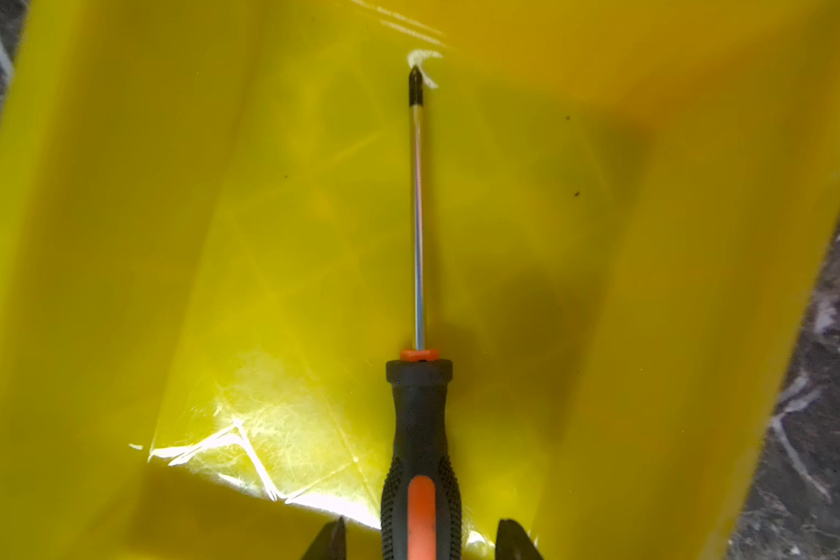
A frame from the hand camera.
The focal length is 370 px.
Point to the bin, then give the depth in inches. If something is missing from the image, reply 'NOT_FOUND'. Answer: [95, 275], 3.6 inches
